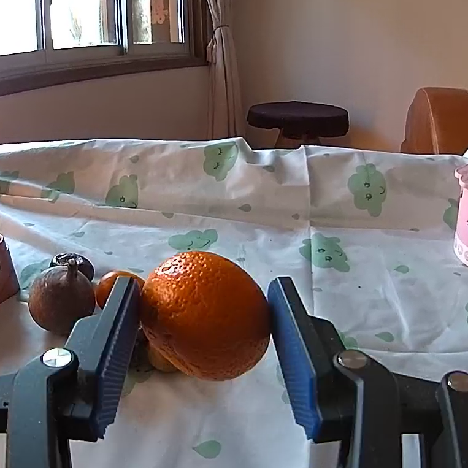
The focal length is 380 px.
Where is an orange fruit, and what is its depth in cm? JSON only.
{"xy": [202, 310], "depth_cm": 10.2}
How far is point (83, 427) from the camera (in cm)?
6.3
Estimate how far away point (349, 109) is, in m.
2.280
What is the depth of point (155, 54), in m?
2.057
